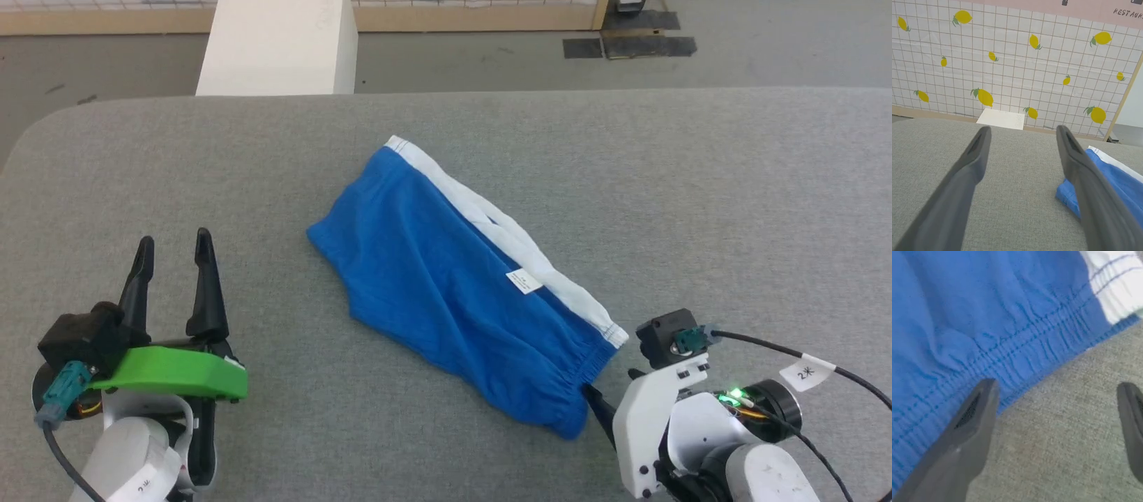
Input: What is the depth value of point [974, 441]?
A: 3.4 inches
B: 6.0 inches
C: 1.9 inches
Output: A
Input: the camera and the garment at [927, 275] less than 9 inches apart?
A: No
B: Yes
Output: B
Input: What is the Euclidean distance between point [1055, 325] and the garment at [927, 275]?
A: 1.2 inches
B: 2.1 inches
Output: B
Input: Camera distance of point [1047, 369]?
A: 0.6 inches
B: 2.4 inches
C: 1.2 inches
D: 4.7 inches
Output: D
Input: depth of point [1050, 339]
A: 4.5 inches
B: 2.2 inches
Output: A
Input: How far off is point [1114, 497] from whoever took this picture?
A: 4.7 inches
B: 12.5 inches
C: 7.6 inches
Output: A
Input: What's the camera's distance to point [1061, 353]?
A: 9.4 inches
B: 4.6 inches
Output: B
